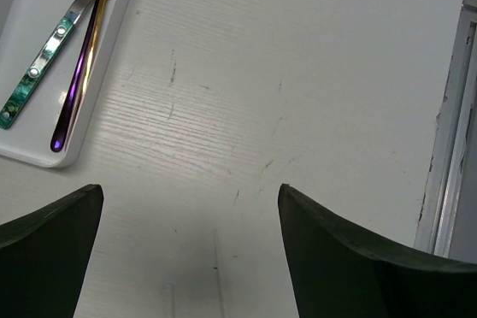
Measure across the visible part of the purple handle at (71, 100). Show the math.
Actual size: about 12.6 cm
Edges: (56, 151), (97, 21)
Size in the image = sqrt((97 - 56)^2 + (151 - 21)^2) = 136 px
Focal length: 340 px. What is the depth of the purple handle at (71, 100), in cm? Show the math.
Distance = focal length * actual size / size in the image = 340 * 12.6 / 136 = 31.5 cm
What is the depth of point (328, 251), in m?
0.092
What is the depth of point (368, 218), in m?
0.331
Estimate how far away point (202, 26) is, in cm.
32.9
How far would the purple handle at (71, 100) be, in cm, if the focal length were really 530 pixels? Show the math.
Distance = focal length * actual size / size in the image = 530 * 12.6 / 136 = 49.1 cm
